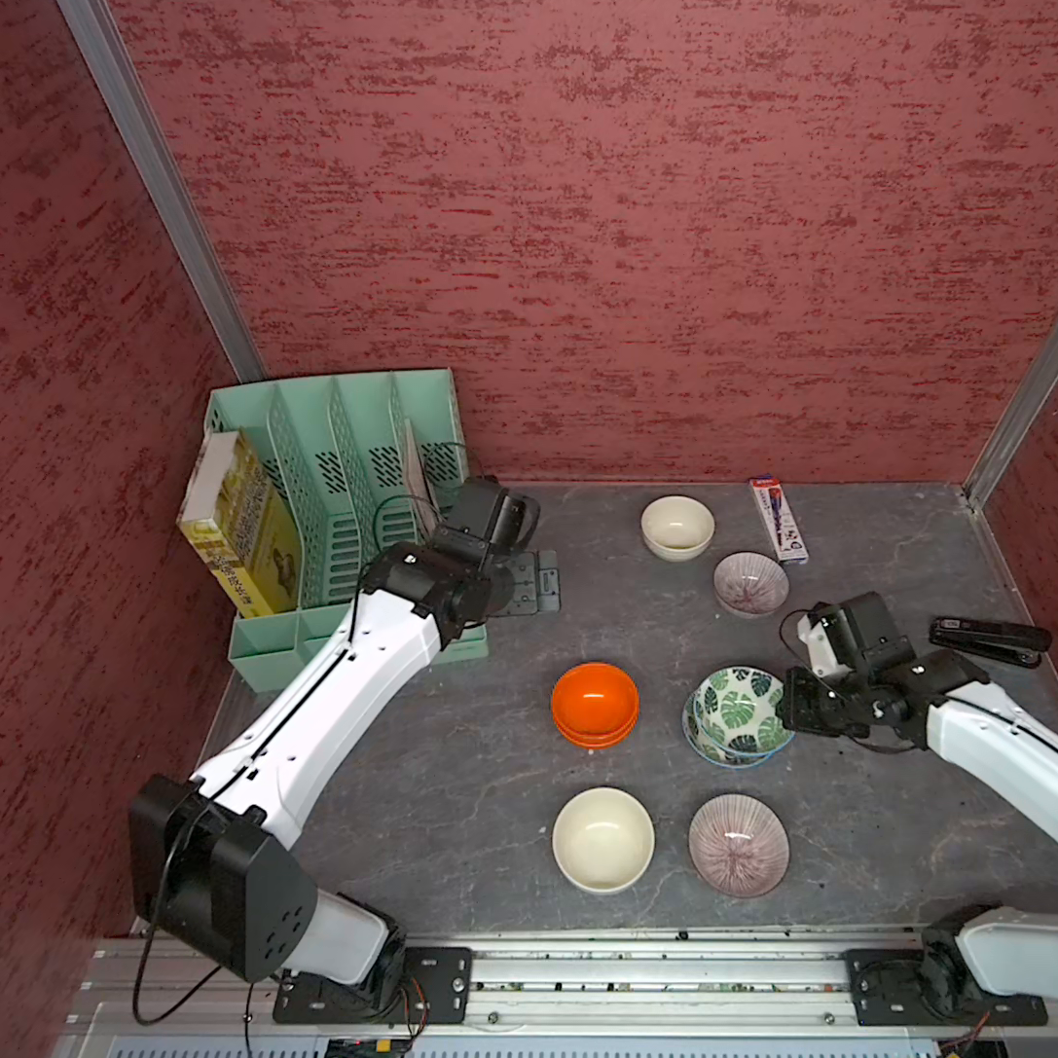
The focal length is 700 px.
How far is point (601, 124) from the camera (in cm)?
81.2
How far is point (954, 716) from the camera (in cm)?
56.4
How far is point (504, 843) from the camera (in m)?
0.85
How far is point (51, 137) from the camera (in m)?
0.71
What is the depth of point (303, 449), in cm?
106.5
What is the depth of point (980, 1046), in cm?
72.7
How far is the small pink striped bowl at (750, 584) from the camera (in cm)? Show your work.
Actual span ~ 11.6 cm
Opposite edges: (711, 584), (789, 584)
Span in pixels = 789 - 711 = 78 px
Distance from the camera = focal length * actual span / span in pixels = 700 * 11.6 / 78 = 104.1 cm
